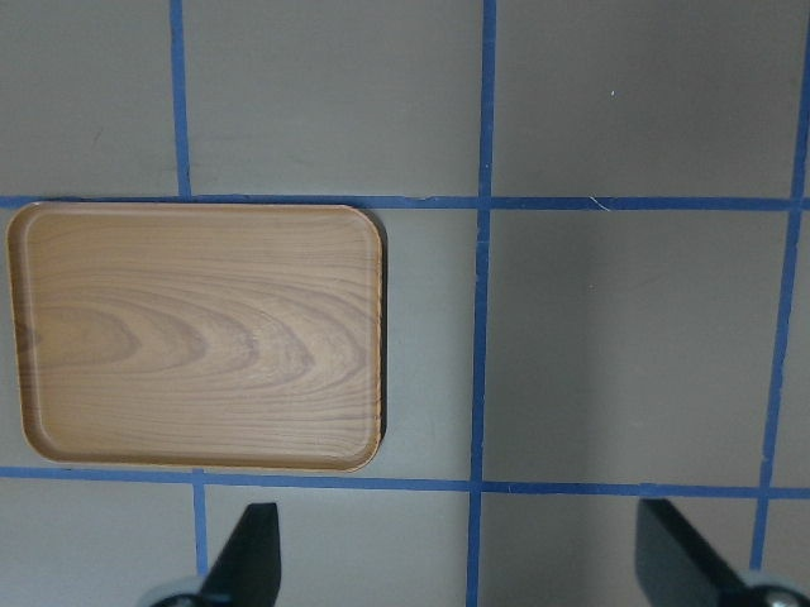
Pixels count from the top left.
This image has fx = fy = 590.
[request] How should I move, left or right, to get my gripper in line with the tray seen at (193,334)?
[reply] Relative to my fingers, the tray is on my left.
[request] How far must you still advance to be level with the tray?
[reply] Projected onto the approach axis, the distance from the fingertips to the tray comes to 33.3 centimeters.
